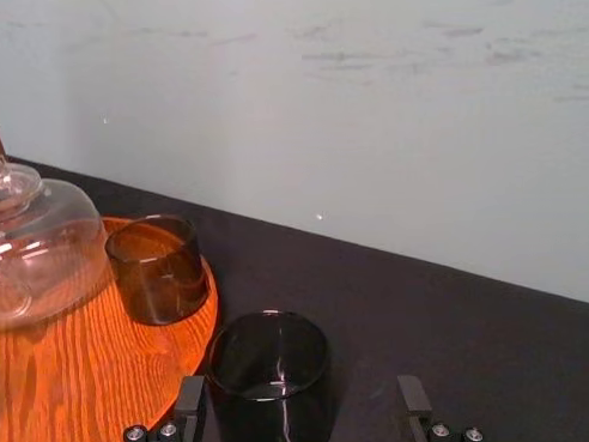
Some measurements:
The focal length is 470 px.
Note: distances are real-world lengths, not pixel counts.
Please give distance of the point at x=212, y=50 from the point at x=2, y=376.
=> Approximately 0.32 meters.
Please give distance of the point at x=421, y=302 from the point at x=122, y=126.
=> Approximately 0.40 meters.
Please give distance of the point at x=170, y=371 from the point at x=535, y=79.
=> Approximately 0.30 meters.
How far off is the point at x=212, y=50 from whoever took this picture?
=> It's about 0.44 meters away.
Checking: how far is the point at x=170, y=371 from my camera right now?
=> Estimated at 0.30 meters.
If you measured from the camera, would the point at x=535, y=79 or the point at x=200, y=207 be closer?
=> The point at x=535, y=79 is in front.
